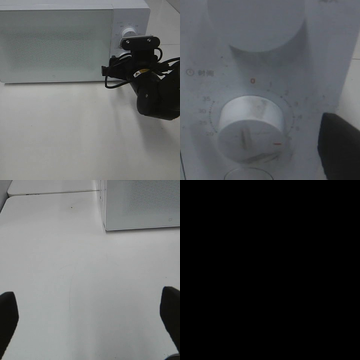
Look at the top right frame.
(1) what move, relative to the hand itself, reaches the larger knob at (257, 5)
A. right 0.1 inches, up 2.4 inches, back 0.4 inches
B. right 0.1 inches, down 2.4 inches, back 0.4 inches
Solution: A.
